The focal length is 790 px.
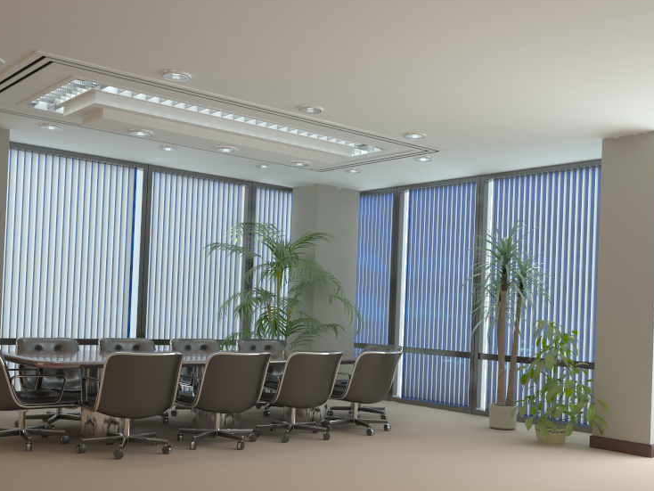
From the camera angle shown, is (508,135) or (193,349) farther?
(193,349)

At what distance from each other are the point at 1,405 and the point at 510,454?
4401 millimetres

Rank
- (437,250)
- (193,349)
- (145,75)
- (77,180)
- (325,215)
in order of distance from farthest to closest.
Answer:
(325,215) → (437,250) → (77,180) → (193,349) → (145,75)

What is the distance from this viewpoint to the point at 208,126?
24.9ft

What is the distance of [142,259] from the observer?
33.4ft

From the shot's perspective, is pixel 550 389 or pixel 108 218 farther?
pixel 108 218

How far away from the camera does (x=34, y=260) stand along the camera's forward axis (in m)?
9.48

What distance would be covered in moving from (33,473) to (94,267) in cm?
461

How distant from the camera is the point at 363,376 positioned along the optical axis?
7.79 m

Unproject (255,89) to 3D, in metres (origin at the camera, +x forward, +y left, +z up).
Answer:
(6.61, 0.59, 1.28)

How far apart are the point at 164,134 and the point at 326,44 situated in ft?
8.82

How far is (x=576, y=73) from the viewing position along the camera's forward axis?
5.79m

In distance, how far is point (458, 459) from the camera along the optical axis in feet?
21.8

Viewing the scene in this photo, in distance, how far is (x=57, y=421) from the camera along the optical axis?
7.98 meters

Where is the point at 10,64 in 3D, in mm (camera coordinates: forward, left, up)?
(6238, 2440, 1387)

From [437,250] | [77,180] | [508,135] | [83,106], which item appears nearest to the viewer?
[83,106]

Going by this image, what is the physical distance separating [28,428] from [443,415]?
4912 mm

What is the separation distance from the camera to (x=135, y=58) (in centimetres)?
593

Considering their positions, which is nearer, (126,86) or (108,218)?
(126,86)

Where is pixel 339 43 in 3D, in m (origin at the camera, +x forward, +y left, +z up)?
(5.39, -0.08, 1.36)

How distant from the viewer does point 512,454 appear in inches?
274

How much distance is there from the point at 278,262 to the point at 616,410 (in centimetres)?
477

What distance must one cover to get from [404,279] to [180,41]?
248 inches
